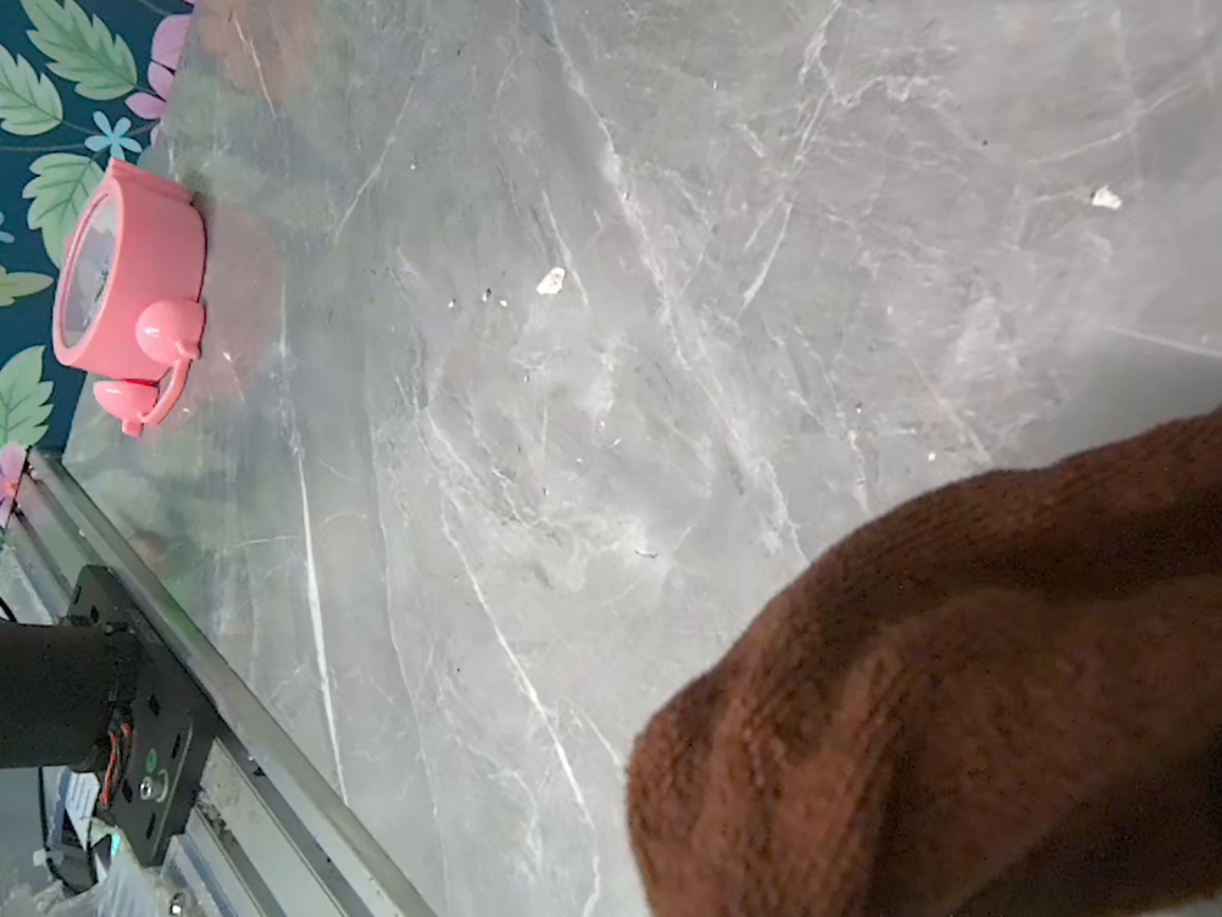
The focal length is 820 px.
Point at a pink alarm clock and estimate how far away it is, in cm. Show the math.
Position in the image: (126, 333)
Edge pixels: (104, 408), (164, 180)
Size in pixels = √((164 - 104)² + (408 - 180)²) = 236 px
Actual size ≈ 13.0 cm
Distance from the camera = focal length × actual size / size in pixels = 820 × 13.0 / 236 = 45.2 cm
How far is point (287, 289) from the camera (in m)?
0.40
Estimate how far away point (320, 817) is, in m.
0.31
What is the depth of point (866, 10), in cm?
21.3
